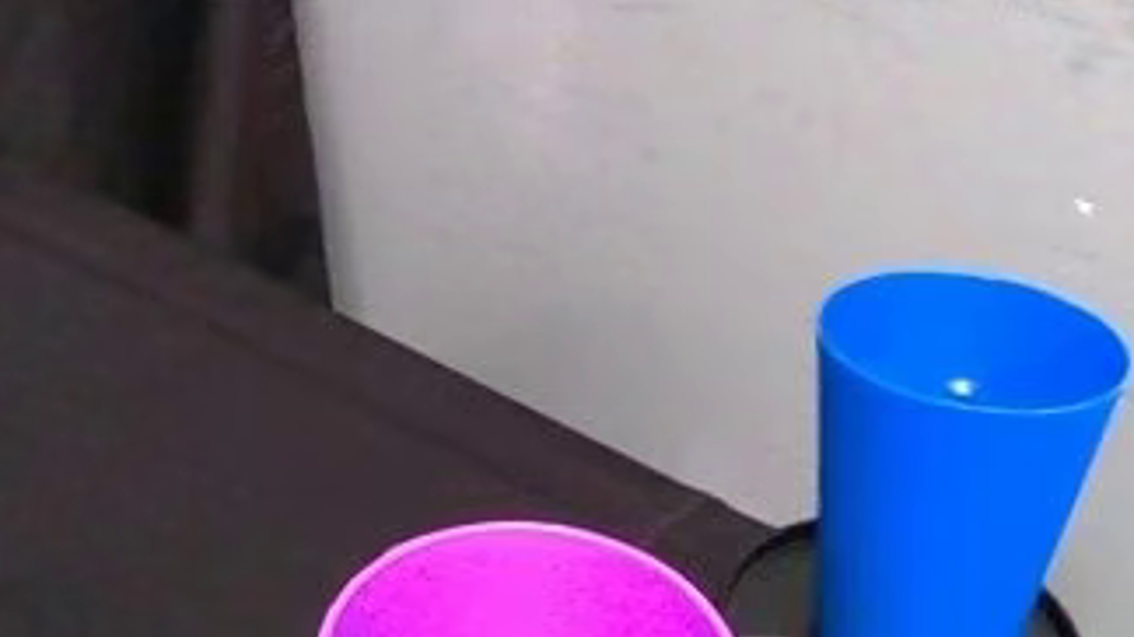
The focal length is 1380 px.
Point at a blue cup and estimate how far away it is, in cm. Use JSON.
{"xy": [946, 446], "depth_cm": 26.9}
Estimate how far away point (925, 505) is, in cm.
27.8
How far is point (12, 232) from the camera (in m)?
0.74
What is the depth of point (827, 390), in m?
0.29
